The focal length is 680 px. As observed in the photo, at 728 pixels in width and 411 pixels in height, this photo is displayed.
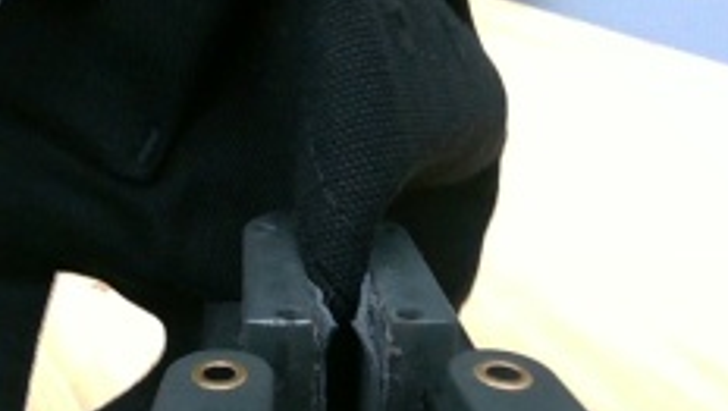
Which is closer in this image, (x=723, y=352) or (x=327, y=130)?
(x=327, y=130)

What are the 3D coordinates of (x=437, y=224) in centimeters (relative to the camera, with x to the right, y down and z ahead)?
(1.5, 0.4, 15.0)

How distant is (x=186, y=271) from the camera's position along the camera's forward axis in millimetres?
119

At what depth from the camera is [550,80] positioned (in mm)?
511

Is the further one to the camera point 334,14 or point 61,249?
point 61,249

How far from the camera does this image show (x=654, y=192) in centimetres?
40.1

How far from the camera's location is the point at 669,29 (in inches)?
57.88

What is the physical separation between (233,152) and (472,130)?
1.66 inches

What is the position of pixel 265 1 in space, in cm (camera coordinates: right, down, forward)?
(-1.3, -2.7, 9.0)

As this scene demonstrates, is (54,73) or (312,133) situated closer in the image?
(312,133)

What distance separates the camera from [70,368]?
0.298 m

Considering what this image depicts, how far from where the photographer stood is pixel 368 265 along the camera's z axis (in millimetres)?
93

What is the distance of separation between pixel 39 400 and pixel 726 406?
0.284 metres

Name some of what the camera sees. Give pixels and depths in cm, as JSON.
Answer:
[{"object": "black cap", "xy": [255, 67], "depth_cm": 9.5}]

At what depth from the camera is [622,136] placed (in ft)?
1.468

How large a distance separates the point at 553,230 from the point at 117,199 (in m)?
0.289

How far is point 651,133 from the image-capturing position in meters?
0.451

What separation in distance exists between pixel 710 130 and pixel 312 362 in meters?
0.434
